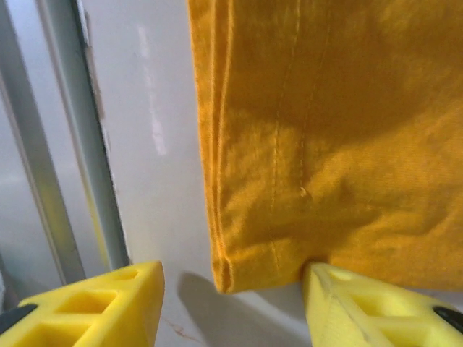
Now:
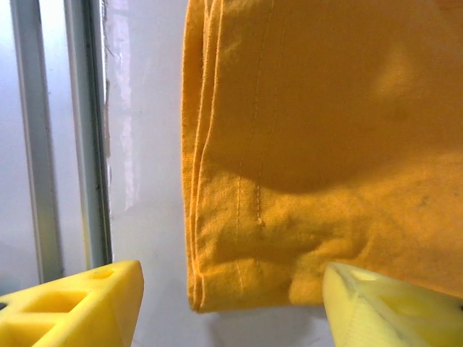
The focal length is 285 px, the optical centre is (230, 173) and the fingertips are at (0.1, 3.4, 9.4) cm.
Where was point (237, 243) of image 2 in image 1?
[272, 218]
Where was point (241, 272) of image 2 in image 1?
[276, 251]
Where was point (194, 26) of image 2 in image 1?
out of view
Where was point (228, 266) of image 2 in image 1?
[260, 246]
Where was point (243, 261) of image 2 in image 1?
[279, 239]
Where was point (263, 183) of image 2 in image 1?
[310, 138]
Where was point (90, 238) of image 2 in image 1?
[99, 212]
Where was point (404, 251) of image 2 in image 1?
out of view
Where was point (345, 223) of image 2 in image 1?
[419, 193]
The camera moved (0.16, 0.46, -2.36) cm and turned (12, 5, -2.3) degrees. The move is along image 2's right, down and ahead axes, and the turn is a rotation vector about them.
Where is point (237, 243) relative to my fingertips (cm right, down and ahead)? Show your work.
In image 1: (272, 218)
Lens distortion: small
Corrected for the turn = (272, 218) rotated by (-12, -5, 2.3) degrees = (245, 283)
Shift in y = 283 - 243 = 40 px
Pixels from centre = 283 - 173 = 110 px
Depth = (focal length × move down - pixels from centre × move ahead) / shift = (285 × 0.46 - 110 × (-2.36)) / 40 = (131.1 - (-259.6)) / 40 = 390.7 / 40 = 9.8 cm
Right of the camera = (x - centre x) × depth / focal length = (237 - 230) × 9.8 / 285 = 0.2 cm
Down from the camera = (y - centre y) × depth / focal length = (243 - 173) × 9.8 / 285 = 2.4 cm
Offset = (right, down, depth) - fingertips = (0.2, 2.4, 9.8) - (0.1, 3.4, 9.4) = (0.1, -1.0, 0.4) cm
Would the fingertips close on that exact spot? maybe
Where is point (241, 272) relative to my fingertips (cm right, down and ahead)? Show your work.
In image 1: (276, 251)
Lens distortion: small
Corrected for the turn = (276, 251) rotated by (-12, -5, 2.3) degrees = (249, 320)
Shift in y = 320 - 272 = 48 px
Pixels from centre = 320 - 173 = 147 px
Depth = (focal length × move down - pixels from centre × move ahead) / shift = (285 × 0.46 - 147 × (-2.36)) / 48 = (131.1 - (-346.92)) / 48 = 478.02 / 48 = 10.0 cm
Right of the camera = (x - centre x) × depth / focal length = (241 - 230) × 10.0 / 285 = 0.4 cm
Down from the camera = (y - centre y) × depth / focal length = (272 - 173) × 10.0 / 285 = 3.5 cm
Offset = (right, down, depth) - fingertips = (0.4, 3.5, 10.0) - (0.1, 3.4, 9.4) = (0.3, 0.1, 0.6) cm
Would the fingertips close on that exact spot? yes
